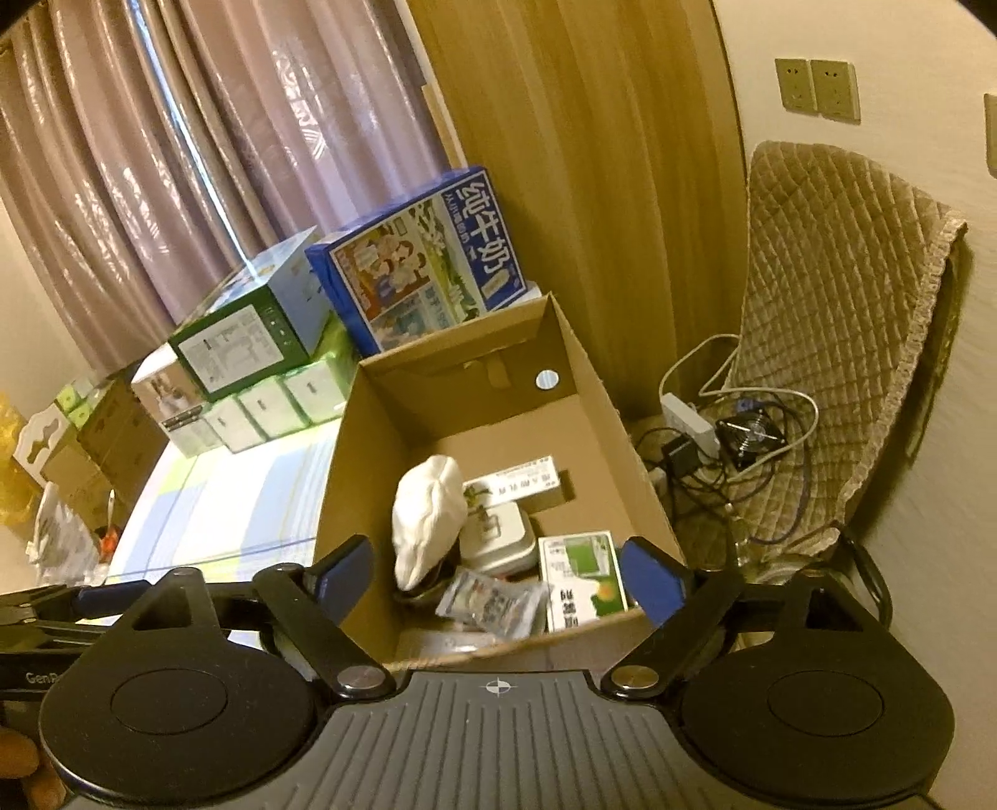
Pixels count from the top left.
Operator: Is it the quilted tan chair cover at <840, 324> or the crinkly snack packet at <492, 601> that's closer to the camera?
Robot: crinkly snack packet
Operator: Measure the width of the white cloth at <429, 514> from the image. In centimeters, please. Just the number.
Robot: 5.7
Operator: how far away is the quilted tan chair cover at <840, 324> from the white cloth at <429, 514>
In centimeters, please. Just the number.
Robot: 59.1
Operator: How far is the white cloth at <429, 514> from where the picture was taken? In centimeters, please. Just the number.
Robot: 33.0
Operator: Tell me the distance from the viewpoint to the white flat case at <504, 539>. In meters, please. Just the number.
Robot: 0.359
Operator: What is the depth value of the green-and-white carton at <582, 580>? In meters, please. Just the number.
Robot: 0.313
